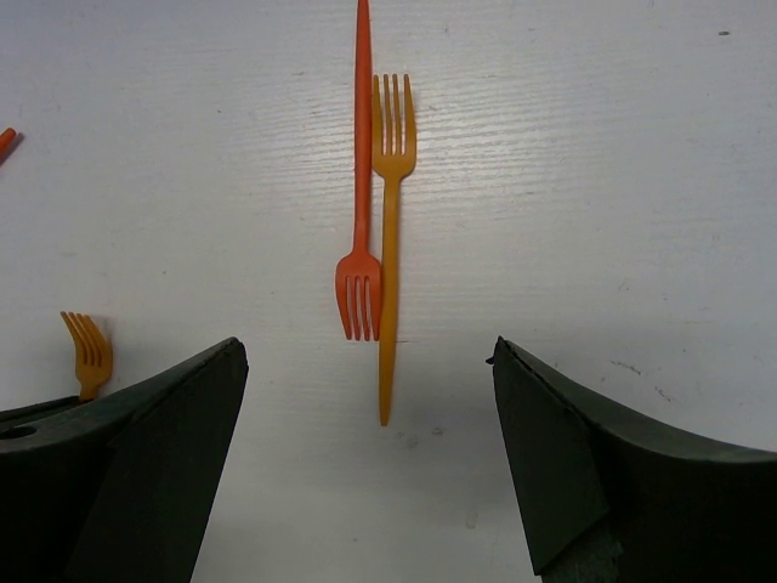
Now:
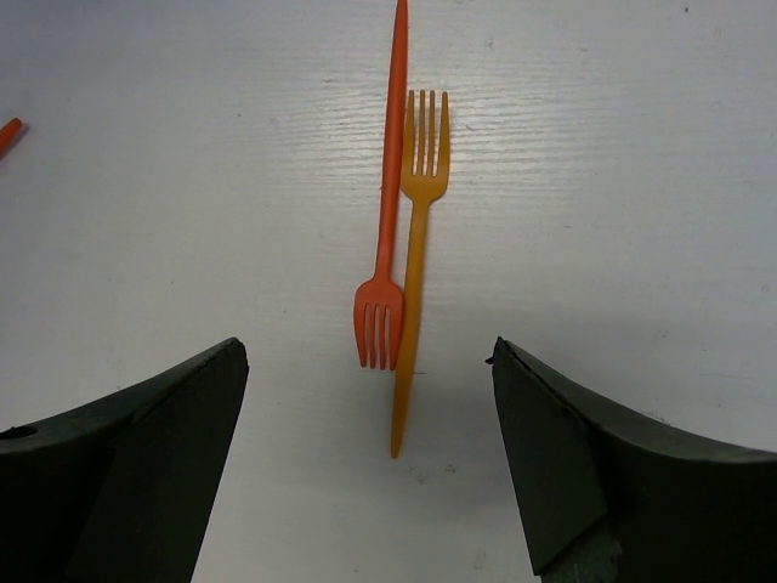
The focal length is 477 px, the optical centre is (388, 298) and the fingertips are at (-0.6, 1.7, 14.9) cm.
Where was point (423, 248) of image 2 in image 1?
[397, 223]
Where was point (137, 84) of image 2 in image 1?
[122, 88]
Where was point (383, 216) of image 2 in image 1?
[357, 194]
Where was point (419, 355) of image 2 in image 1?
[400, 325]
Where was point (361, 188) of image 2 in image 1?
[336, 171]
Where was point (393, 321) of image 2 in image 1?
[373, 292]
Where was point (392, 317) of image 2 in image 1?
[372, 288]
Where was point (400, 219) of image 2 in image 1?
[373, 197]
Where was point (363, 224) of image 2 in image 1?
[340, 204]
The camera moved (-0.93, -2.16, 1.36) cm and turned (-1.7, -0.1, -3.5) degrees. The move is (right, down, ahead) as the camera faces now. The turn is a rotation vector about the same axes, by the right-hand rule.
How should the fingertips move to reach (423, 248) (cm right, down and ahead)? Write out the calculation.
Match in image 1: (397, 223)
Lens distortion: small
With the camera's turn undone = (397, 223) rotated by (1.7, 0.1, 3.5) degrees = (403, 209)
Disparity in y = 209 - 248 = -39 px
Pixels from centre = 209 - 298 = -89 px
Depth = (focal length * move down - pixels from centre * move ahead) / disparity = (477 * (-2.16) - (-89) * 1.36) / (-39) = (-1030.32 - (-121.04)) / (-39) = -909.28 / (-39) = 23.3 cm
Right of the camera = (x - centre x) * depth / focal length = (423 - 388) * 23.3 / 477 = 1.7 cm
Down from the camera = (y - centre y) * depth / focal length = (248 - 298) * 23.3 / 477 = -2.4 cm
Offset = (right, down, depth) - fingertips = (1.7, -2.4, 23.3) - (-0.6, 1.7, 14.9) = (2.3, -4.1, 8.4) cm
Between the fingers? no
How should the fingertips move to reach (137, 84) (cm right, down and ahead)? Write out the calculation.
Match in image 1: (122, 88)
Lens distortion: small
With the camera's turn undone = (122, 88) rotated by (1.7, 0.1, 3.5) degrees = (133, 55)
Disparity in y = 55 - 84 = -29 px
Pixels from centre = 55 - 298 = -243 px
Depth = (focal length * move down - pixels from centre * move ahead) / disparity = (477 * (-2.16) - (-243) * 1.36) / (-29) = (-1030.32 - (-330.48)) / (-29) = -699.84 / (-29) = 24.1 cm
Right of the camera ~ -12.9 cm
Down from the camera ~ -11.0 cm
Offset = (right, down, depth) - fingertips = (-12.9, -11.0, 24.1) - (-0.6, 1.7, 14.9) = (-12.3, -12.7, 9.2) cm
Between the fingers? no
